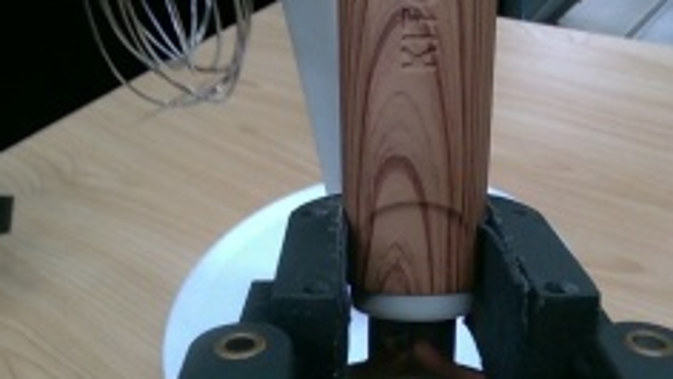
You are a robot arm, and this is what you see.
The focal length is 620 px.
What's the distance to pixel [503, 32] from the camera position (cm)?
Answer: roughly 54.4 centimeters
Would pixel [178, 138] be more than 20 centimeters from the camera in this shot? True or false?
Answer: true
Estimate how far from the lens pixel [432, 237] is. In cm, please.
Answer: roughly 9.6 centimeters
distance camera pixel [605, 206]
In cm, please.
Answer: roughly 34.4 centimeters
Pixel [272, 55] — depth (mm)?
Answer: roughly 584 millimeters
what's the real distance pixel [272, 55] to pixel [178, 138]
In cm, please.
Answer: roughly 14.0 centimeters
